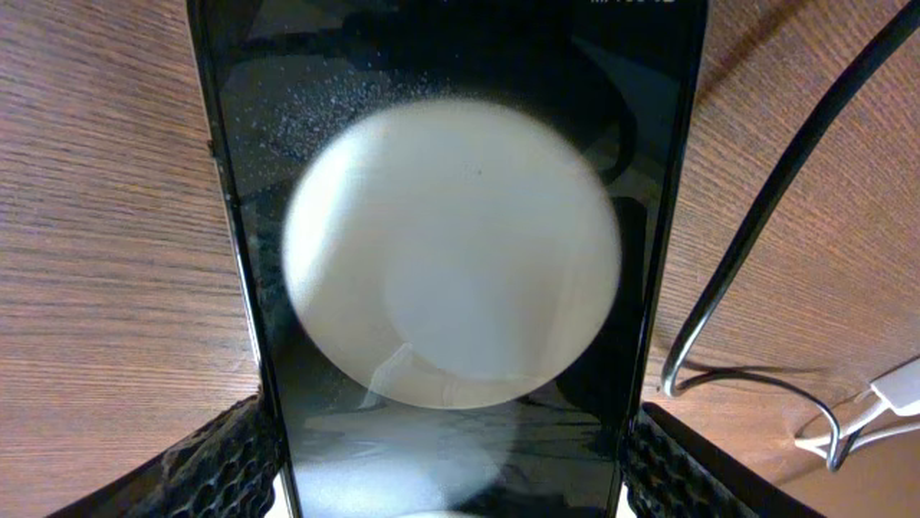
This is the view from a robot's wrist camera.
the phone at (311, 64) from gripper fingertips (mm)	71
